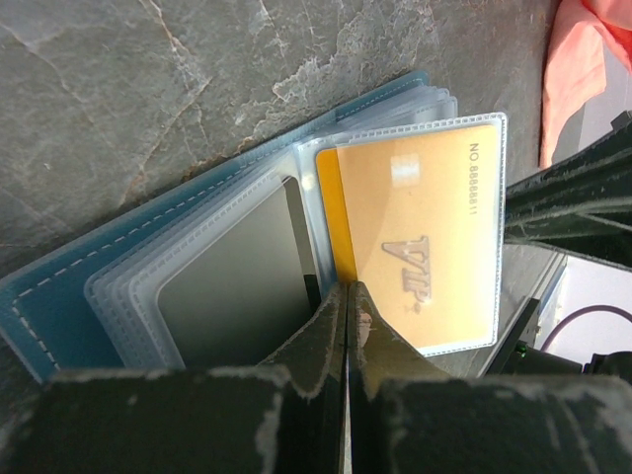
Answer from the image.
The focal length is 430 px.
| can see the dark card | Yes |
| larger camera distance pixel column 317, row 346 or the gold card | The gold card |
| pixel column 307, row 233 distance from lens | 12.8 cm |
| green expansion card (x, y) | No green expansion card in view |
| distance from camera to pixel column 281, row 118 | 12.1 cm |
